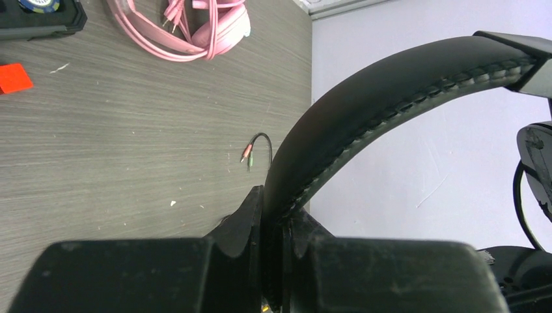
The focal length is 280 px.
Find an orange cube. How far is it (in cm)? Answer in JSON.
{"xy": [16, 81], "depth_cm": 27.9}
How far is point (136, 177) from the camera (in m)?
0.41
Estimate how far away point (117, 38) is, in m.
0.38
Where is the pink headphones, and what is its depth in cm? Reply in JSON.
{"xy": [219, 35], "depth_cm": 43.6}
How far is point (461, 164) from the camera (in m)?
0.71
